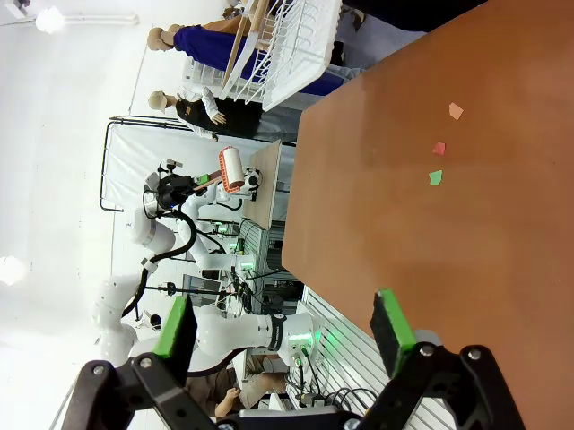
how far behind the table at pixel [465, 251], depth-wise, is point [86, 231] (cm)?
293 cm
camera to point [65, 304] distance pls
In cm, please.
335 cm
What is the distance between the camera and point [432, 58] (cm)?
50 cm
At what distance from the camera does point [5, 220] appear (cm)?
298 cm
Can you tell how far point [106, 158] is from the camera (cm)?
305 cm
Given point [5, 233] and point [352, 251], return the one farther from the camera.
point [5, 233]
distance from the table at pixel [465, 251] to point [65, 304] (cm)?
438 cm
